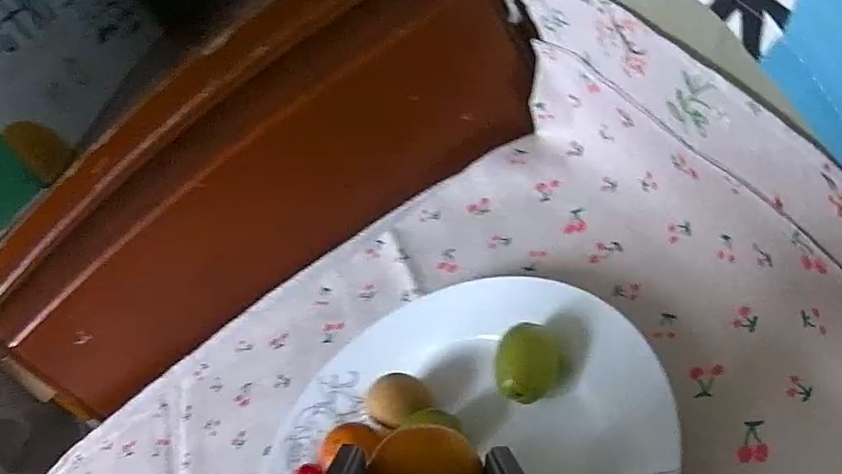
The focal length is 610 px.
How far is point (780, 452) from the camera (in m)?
0.192
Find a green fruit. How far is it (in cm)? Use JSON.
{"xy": [527, 362], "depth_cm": 25.0}
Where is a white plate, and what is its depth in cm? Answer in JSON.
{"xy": [609, 430], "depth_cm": 23.1}
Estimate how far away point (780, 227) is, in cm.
19.6
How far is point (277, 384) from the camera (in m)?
0.368
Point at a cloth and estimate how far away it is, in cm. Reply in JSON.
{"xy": [841, 366], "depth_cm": 19.0}
